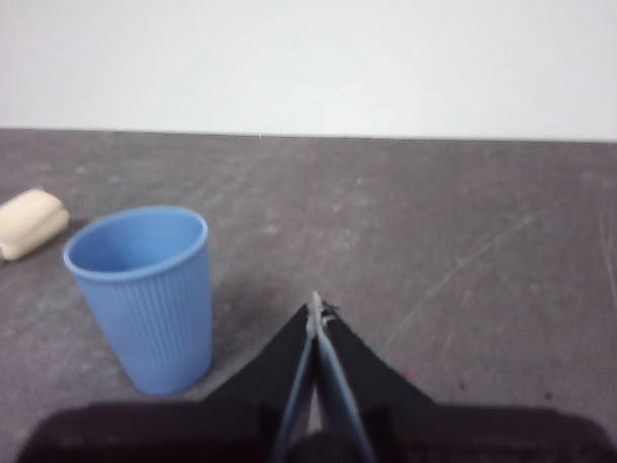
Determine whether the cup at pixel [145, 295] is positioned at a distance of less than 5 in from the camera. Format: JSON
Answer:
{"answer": false}
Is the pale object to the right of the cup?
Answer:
No, it's to the cup's left.
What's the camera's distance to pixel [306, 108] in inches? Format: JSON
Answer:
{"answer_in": 29.1}
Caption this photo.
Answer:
Robot gripper facing a cup on a dark surface
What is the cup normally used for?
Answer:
Holding drinks
